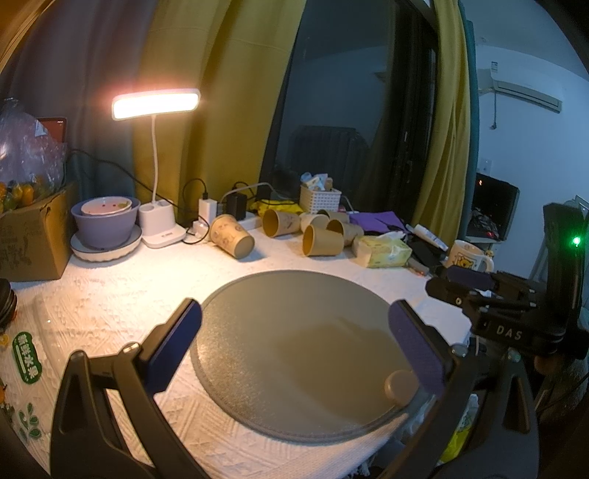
Operator: Suppose a toy car drives from the plate at (x=133, y=241) straight to the photo's left side. Does it have to cross the middle of the photo?
Robot: no
Operator: A guess about which side of the yellow tissue pack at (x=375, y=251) the brown paper cup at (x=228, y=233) is on turned out correct. Which side was guessed, left or right?
Robot: left
Operator: Which of the yellow tissue pack or the brown paper cup does not have the other one to its right, from the camera's view?
Robot: the yellow tissue pack
Operator: If the plate at (x=133, y=241) were dragged vertically to the bottom of the photo, would the bottom-right quarter contain it?
Robot: no
